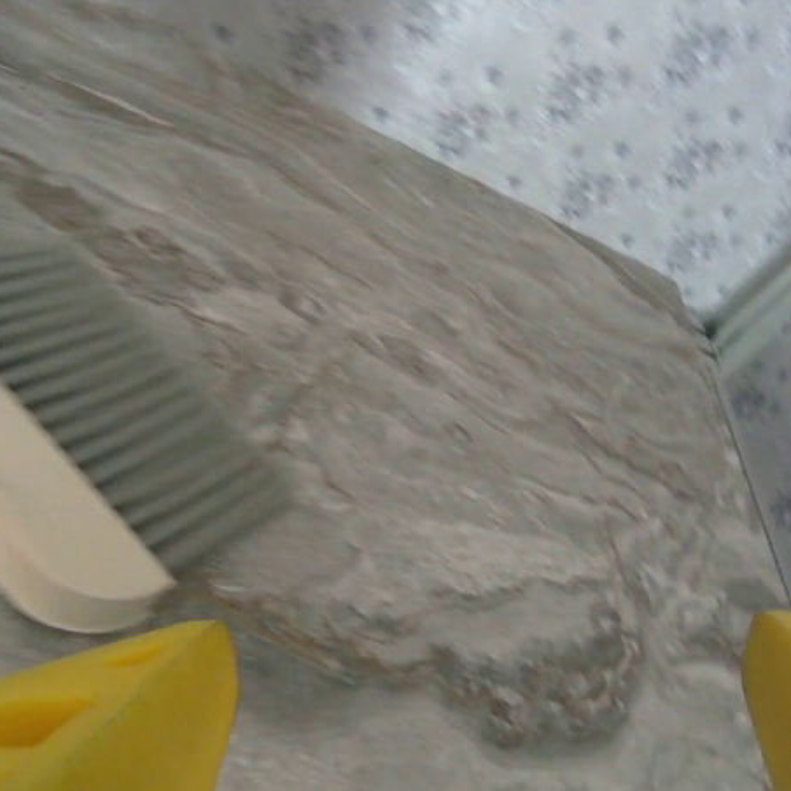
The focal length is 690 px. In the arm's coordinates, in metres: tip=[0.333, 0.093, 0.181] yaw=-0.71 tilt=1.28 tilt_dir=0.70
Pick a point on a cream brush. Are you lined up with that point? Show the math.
Cream brush: pixel (81, 443)
Where the gripper would land if lowered vertically: below the picture
Gap right in the picture ≈ -0.085 m
Gap up in the picture ≈ 0.125 m
Picture right, in the arm's axes = (cos(yaw), sin(yaw)) = (cos(-0.71), sin(-0.71)) = (0.758, -0.652)
Picture up, in the arm's axes = (-sin(yaw), cos(yaw)) = (0.652, 0.758)
Move = gap right * picture right + gap up * picture up = -0.085 * (0.758, -0.652) + 0.125 * (0.652, 0.758) = (0.017, 0.150) m
Goal = tip + move = (0.333, 0.093) + (0.017, 0.150) = (0.350, 0.243) m
Distance to move = sqrt(0.017^2 + 0.150^2) = 0.151 m
Lined up (within 0.02 m)? 0.151 >= 0.02, so no
